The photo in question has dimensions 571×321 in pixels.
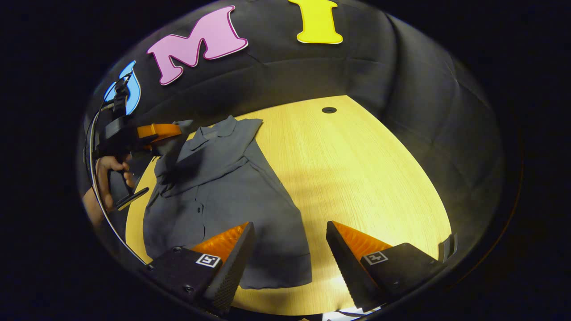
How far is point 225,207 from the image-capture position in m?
0.275

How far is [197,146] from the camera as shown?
1.584ft

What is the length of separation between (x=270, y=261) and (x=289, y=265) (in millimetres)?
34

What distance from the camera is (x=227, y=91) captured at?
1.468ft

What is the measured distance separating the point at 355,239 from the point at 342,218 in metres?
0.136

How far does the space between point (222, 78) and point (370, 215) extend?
61.1cm

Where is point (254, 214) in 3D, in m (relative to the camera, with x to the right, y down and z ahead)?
(-0.063, 0.110, 0.256)

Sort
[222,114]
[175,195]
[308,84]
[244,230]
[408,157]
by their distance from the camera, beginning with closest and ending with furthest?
[244,230] < [408,157] < [175,195] < [308,84] < [222,114]

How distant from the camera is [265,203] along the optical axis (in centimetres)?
26.9

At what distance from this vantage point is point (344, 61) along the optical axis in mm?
367

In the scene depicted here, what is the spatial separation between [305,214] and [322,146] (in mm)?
201

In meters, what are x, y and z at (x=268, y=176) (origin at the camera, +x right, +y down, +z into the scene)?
(-0.038, 0.030, 0.306)

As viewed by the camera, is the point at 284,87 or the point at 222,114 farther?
the point at 222,114

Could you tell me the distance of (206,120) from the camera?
1.852 feet

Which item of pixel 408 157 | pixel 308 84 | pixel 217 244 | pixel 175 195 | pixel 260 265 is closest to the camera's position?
pixel 217 244

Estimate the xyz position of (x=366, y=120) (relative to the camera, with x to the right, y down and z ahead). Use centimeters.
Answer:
(25.9, -16.2, 39.3)

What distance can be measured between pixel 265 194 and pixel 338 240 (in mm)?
206

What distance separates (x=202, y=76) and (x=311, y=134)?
0.452 metres

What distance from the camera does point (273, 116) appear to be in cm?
52.7

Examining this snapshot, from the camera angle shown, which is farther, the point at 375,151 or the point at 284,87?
the point at 284,87

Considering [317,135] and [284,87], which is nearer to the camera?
[317,135]

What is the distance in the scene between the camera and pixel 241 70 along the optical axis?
0.371 metres

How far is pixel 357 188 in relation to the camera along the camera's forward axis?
0.824 ft
